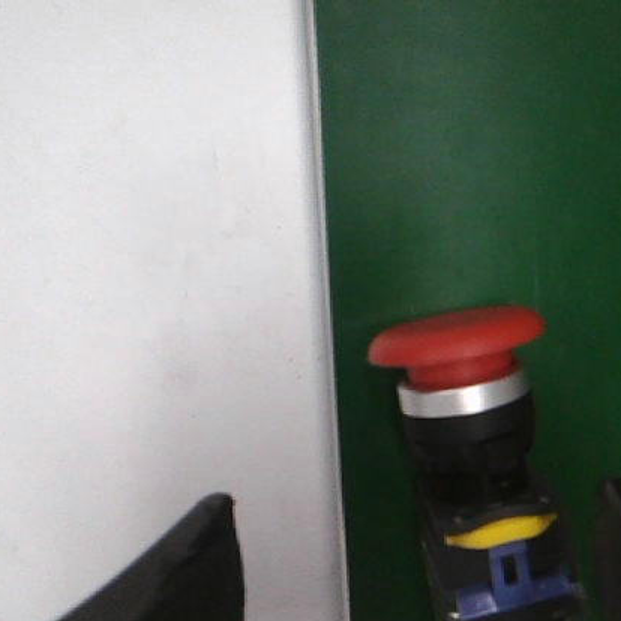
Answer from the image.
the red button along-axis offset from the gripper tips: 4.4 cm
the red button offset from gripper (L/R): Right by 0.7 cm
